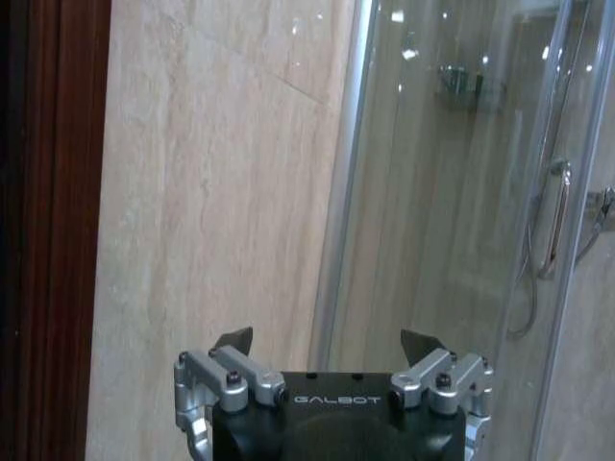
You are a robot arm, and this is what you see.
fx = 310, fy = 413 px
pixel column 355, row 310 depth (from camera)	743mm
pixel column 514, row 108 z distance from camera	587mm
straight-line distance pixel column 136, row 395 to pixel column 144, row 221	187mm
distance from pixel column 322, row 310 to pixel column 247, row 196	307mm
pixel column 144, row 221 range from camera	413mm
